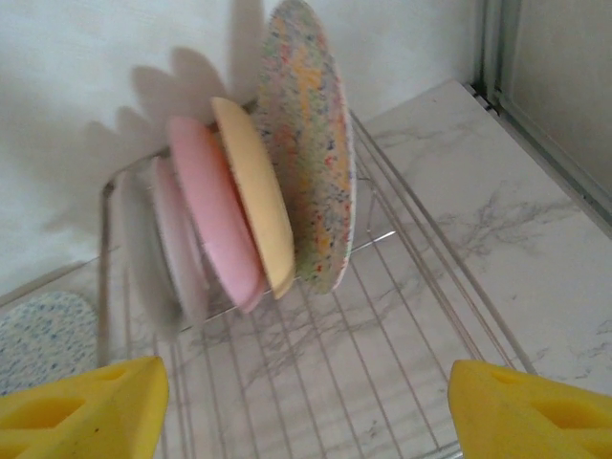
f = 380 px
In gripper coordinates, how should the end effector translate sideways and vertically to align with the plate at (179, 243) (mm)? 107 mm to the left and 65 mm down.
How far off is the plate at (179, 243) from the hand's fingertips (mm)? 241 mm.
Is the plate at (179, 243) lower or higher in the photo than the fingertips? Higher.
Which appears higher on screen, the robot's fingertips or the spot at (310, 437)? The robot's fingertips.
